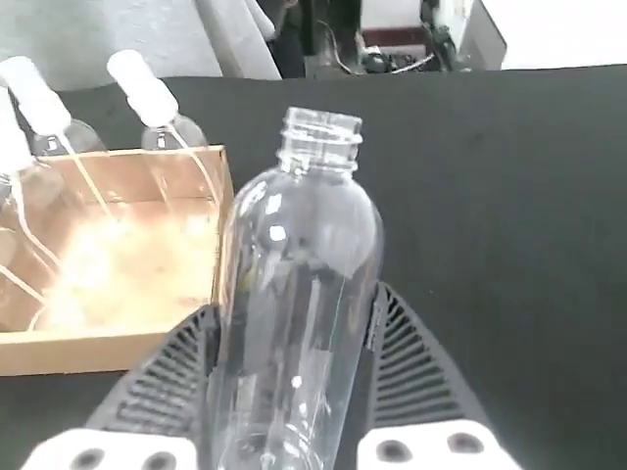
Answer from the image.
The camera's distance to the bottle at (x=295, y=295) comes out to 11 cm.
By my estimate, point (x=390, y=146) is 37 cm from the camera.
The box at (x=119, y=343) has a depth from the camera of 26 cm.
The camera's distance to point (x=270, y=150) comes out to 37 cm.
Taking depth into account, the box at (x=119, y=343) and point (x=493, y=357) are 22 cm apart.
